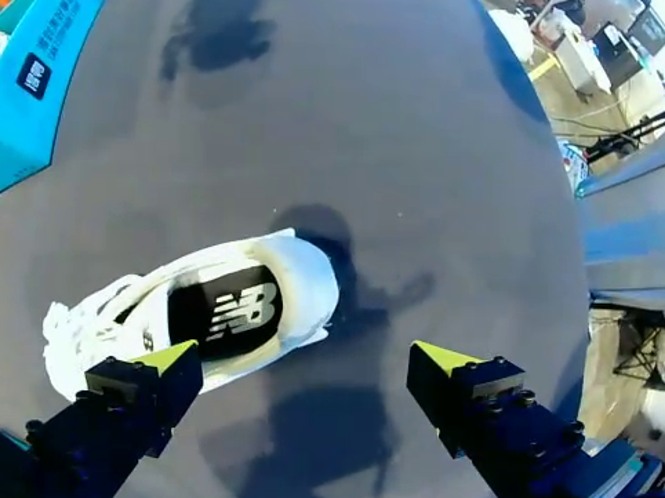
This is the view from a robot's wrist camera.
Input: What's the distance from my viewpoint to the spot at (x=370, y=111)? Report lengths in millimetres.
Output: 257
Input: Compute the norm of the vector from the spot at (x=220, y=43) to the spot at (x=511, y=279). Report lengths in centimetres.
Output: 40.4
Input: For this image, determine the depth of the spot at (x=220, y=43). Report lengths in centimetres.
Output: 25.4
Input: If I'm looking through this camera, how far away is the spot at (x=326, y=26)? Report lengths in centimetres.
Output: 26.6
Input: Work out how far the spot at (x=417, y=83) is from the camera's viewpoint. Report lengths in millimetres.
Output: 266
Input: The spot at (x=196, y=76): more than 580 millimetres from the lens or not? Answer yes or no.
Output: no
